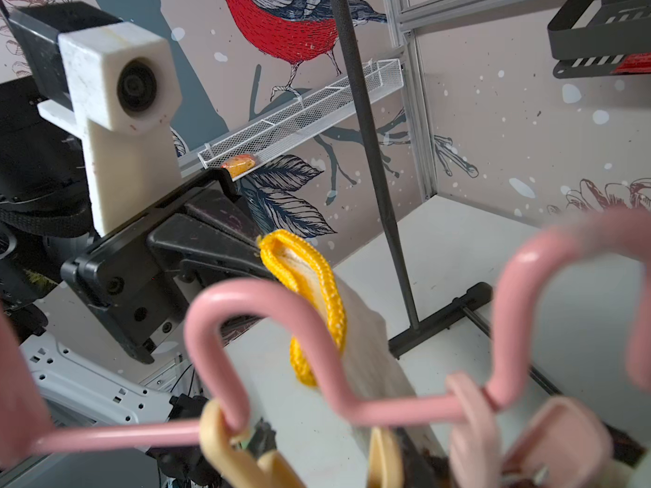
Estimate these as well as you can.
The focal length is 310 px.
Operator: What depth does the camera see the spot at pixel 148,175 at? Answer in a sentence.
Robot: The camera is separated from the spot at pixel 148,175 by 16.1 centimeters.
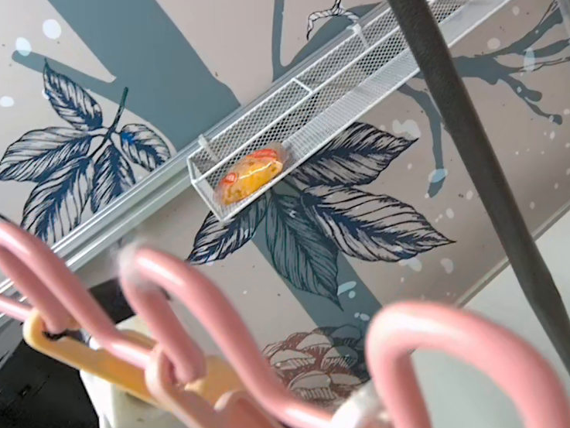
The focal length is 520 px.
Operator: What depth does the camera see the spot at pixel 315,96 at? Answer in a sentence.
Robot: The camera is separated from the spot at pixel 315,96 by 57.2 centimeters.
